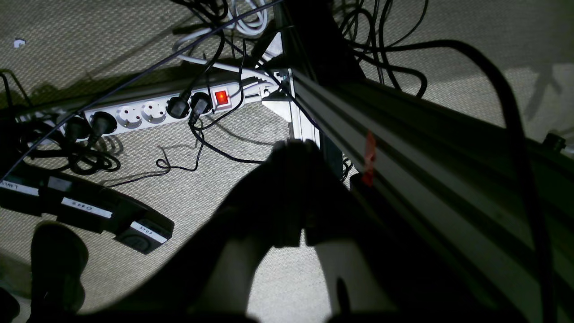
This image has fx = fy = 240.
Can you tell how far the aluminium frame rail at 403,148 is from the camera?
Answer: About 16.6 cm from the camera.
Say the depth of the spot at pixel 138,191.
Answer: Around 59.1 cm.
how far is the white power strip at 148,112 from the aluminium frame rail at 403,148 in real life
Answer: I get 46.7 cm.
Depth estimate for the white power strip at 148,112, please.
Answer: I'd say 46.3 cm.
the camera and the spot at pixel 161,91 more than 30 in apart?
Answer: No.
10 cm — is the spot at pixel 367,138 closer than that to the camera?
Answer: No.
